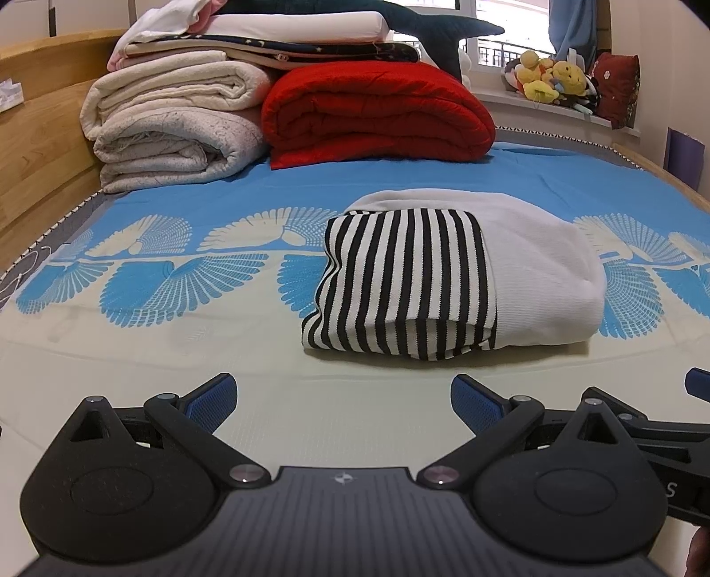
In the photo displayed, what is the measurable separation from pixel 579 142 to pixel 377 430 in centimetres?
146.2

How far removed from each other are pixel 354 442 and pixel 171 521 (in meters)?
0.205

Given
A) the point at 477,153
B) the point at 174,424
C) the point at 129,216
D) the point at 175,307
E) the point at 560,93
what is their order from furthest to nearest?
the point at 560,93, the point at 477,153, the point at 129,216, the point at 175,307, the point at 174,424

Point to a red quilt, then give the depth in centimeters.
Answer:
[377, 111], 66.5 centimeters

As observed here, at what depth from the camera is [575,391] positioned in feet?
0.797

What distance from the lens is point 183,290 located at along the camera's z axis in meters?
0.400

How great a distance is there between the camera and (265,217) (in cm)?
54.4

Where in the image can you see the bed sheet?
[178, 320]

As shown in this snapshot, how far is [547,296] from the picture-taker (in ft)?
0.825

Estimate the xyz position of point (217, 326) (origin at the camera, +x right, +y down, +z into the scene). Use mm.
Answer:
(-141, 32, 342)

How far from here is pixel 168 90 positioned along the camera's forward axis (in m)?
0.662

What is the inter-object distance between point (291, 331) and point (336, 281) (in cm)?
7.8

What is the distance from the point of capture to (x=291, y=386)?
0.278 m

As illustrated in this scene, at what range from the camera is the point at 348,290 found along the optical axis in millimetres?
282

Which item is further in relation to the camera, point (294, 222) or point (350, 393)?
point (294, 222)

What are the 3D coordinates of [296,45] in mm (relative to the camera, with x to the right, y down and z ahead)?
(-126, -641, 656)

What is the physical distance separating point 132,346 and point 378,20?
34.30 inches

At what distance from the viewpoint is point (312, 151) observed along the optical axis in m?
0.750

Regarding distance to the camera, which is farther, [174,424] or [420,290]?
[420,290]

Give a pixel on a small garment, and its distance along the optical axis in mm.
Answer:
[448,275], 269 mm
